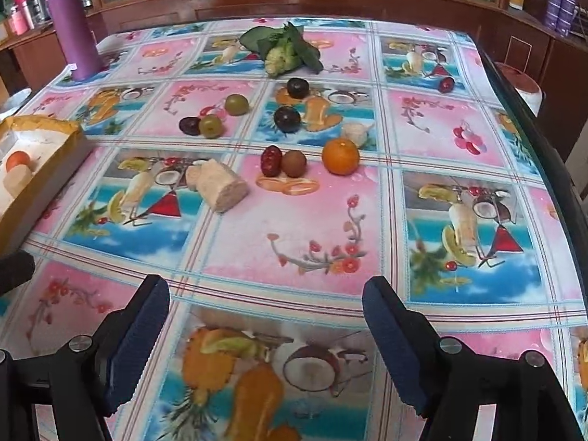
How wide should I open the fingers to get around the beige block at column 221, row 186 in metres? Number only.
0.041

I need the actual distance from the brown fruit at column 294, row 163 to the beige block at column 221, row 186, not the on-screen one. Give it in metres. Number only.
0.065

